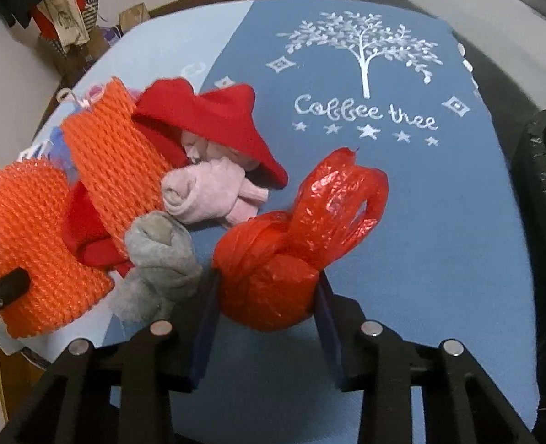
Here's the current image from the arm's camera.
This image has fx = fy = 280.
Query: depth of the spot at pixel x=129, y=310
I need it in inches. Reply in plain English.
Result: The spot at pixel x=129, y=310 has a depth from the camera of 5.6 inches.
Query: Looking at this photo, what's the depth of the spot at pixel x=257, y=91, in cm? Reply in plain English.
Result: The range from the camera to the spot at pixel x=257, y=91 is 25.1 centimeters.
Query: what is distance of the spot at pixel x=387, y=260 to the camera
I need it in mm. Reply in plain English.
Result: Measured from the camera, the spot at pixel x=387, y=260 is 165 millimeters away.
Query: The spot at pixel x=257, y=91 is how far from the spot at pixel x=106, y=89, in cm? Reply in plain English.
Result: Measured point to point, the spot at pixel x=106, y=89 and the spot at pixel x=257, y=91 are 14.1 centimeters apart.
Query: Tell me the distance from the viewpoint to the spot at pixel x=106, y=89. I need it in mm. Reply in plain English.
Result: Relative to the camera, the spot at pixel x=106, y=89 sits at a depth of 173 millimeters.
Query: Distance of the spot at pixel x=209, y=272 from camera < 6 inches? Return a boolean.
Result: True
